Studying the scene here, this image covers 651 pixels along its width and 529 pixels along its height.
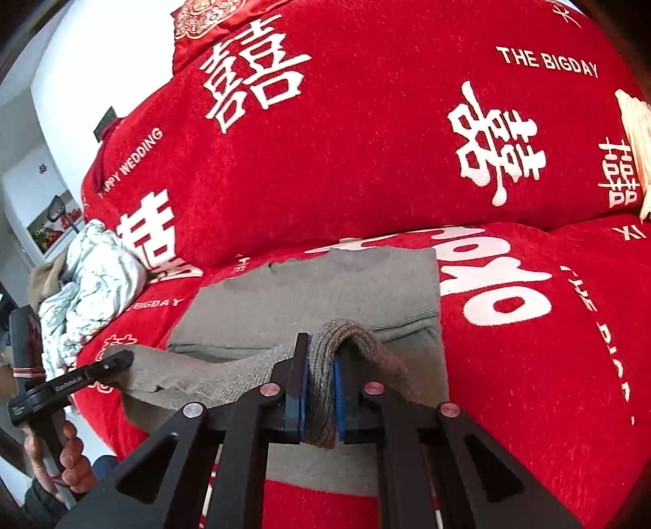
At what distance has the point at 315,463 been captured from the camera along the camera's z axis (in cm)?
17.6

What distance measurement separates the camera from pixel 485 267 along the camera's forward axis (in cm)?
29.6

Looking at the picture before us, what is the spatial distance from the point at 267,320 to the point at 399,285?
18.5 centimetres

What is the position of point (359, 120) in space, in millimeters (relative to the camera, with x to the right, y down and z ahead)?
(66, -253, 343)

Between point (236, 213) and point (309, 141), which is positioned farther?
point (236, 213)

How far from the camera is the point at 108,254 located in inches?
22.69

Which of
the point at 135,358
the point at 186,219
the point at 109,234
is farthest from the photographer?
the point at 109,234

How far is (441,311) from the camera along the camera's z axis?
26.6 centimetres

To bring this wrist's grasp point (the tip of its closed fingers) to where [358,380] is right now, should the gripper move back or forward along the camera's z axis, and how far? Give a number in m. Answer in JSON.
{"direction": "back", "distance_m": 0.044}

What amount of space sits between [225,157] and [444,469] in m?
0.55

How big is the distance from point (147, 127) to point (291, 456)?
2.548 ft

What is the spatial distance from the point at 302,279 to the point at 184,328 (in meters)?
0.22

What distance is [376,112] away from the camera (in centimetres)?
33.0

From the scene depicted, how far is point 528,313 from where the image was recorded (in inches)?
8.31

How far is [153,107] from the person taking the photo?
17.16 inches

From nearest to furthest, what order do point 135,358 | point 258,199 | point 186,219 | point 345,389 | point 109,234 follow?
1. point 345,389
2. point 135,358
3. point 258,199
4. point 186,219
5. point 109,234

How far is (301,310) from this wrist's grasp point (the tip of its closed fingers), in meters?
0.21

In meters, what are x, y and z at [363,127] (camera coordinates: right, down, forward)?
(0.072, -0.240, 0.344)

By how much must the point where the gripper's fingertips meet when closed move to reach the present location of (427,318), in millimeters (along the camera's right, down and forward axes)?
(110, 5, 108)

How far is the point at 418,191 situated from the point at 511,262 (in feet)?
0.60

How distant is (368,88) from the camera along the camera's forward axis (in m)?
0.32

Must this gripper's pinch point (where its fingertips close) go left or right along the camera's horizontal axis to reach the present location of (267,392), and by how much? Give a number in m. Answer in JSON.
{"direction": "left", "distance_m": 0.019}

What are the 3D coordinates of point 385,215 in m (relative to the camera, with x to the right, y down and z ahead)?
(0.113, -0.106, 0.405)

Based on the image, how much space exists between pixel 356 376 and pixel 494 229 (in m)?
0.42

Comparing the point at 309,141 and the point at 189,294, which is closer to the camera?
the point at 309,141

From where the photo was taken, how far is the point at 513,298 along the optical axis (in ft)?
0.77

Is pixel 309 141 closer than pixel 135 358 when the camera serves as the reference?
No
